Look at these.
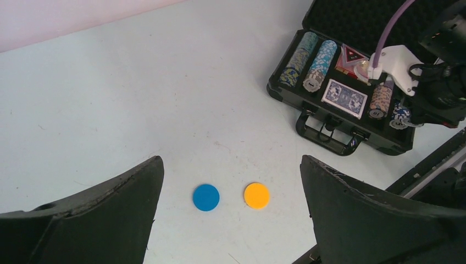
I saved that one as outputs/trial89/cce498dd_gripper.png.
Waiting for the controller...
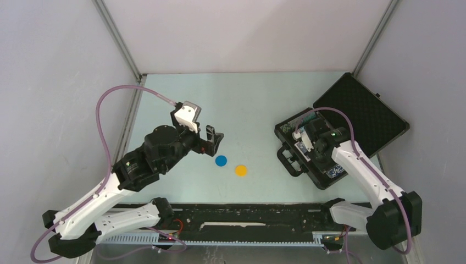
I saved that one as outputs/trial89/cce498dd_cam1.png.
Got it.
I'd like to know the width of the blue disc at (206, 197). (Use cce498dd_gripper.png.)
51 mm
